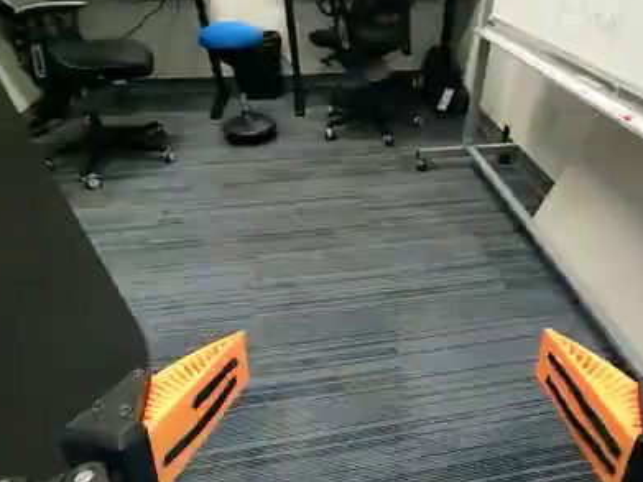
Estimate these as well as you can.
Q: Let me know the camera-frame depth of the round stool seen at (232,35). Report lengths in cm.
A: Close to 208.5 cm.
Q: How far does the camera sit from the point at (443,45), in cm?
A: Roughly 285.5 cm.
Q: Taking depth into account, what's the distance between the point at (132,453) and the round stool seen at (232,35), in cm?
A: The distance is about 227.9 cm.
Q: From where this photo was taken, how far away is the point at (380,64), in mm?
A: About 2310 mm from the camera.
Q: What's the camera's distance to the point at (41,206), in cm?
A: I'd estimate 84.9 cm.
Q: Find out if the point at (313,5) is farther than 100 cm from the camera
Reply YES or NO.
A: YES.
